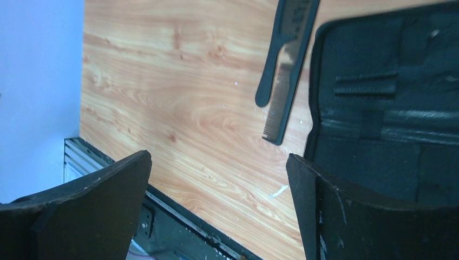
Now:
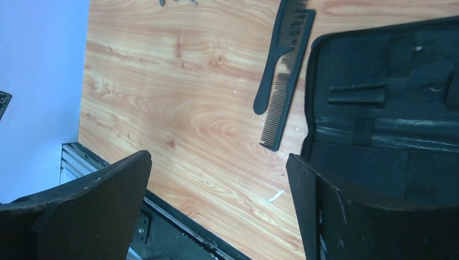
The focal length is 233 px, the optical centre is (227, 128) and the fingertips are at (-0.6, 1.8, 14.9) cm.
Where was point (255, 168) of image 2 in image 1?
[257, 163]
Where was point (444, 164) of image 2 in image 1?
out of view
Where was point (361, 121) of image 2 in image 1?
[369, 113]
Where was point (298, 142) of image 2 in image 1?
[303, 136]
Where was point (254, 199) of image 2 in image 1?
[257, 194]
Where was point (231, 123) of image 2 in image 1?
[233, 116]
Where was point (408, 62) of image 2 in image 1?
[423, 49]
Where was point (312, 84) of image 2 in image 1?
[317, 74]
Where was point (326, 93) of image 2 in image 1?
[331, 84]
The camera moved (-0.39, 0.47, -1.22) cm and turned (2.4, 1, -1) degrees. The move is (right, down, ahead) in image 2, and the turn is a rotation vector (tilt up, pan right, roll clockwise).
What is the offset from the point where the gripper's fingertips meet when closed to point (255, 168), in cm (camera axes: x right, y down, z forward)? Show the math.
Same point in image 1: (257, 163)
Lens distortion: small
With the camera's turn undone = (257, 163) rotated by (-2.4, -1, 1) degrees = (252, 173)
Shift in y = 173 − 168 = 5 px, too small to triangulate
Depth by eye ≈ 33.7 cm
Right of the camera = (x − centre x) × depth ÷ focal length = (255 − 227) × 33.7 ÷ 233 = 4.0 cm
Down from the camera = (y − centre y) × depth ÷ focal length = (168 − 128) × 33.7 ÷ 233 = 5.8 cm
Offset = (right, down, depth) − fingertips = (4.0, 5.8, 33.7) − (-0.6, 1.8, 14.9) = (4.6, 4.0, 18.8) cm
Is that point where the fingertips would close? no
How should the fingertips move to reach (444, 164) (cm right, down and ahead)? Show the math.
Same point in image 1: out of view, so can't triangulate
Depth by eye ≈ 21.2 cm
Right of the camera ≈ 20.1 cm
Down from the camera ≈ 3.3 cm
Offset = (right, down, depth) − fingertips = (20.1, 3.3, 21.2) − (-0.6, 1.8, 14.9) = (20.7, 1.5, 6.3) cm
Is that point where the fingertips would close? no
